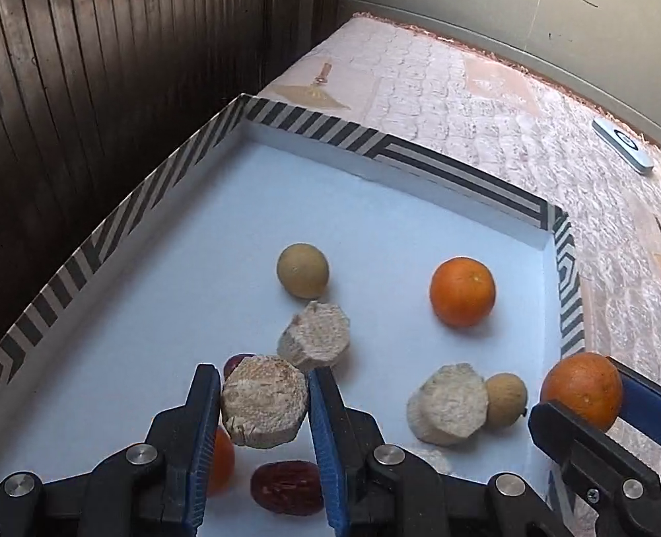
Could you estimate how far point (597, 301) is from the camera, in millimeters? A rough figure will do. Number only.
235
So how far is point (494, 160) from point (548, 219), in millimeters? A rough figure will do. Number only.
102
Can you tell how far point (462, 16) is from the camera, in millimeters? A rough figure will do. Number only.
645
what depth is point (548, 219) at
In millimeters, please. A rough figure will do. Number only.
235
